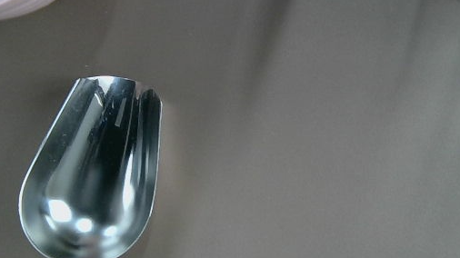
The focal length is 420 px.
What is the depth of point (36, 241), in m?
0.300
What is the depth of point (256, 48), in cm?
33.8
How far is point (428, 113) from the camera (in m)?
0.334
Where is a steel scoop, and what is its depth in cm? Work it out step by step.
Position in the image: (97, 179)
Edge pixels: (20, 191), (129, 248)
Span in pixels = sqrt((129 - 20)^2 + (248 - 191)^2) = 123 px
Physical span: about 8.9 cm
Depth = focal length * physical span / span in pixels = 420 * 8.9 / 123 = 30.4 cm
